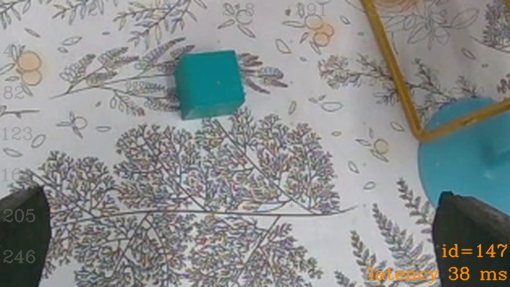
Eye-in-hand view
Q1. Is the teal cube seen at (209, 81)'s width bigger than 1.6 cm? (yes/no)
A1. yes

